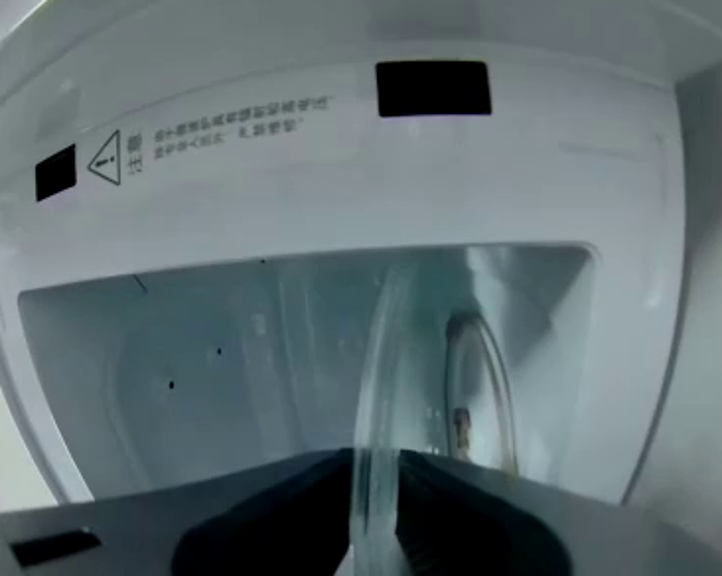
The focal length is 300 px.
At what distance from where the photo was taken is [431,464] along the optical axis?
0.287ft

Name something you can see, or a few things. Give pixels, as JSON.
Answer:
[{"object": "plate", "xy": [379, 454]}]

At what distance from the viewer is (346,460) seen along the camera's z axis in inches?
3.71

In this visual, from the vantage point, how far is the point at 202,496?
60mm

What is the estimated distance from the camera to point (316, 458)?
92 millimetres
